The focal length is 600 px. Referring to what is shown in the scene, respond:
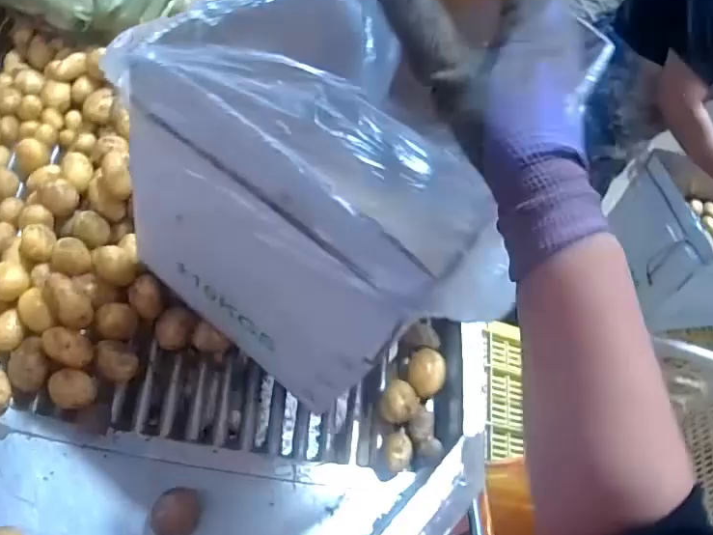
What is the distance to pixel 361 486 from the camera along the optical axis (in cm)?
58.4

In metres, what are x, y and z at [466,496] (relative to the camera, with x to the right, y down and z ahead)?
(0.122, 0.224, 0.570)

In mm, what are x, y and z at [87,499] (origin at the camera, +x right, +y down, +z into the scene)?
(-250, 220, 491)

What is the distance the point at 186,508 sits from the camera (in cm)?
48.4

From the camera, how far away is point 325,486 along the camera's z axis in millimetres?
573

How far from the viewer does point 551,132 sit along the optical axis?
10.13 inches

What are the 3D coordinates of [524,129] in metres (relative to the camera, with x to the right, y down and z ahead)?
(0.077, -0.061, 0.255)

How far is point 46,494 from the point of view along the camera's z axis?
0.48 metres

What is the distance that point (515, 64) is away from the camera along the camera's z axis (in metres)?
0.26

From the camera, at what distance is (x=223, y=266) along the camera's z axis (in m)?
0.47

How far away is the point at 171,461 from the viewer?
0.54 metres

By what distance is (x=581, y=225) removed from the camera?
0.26m
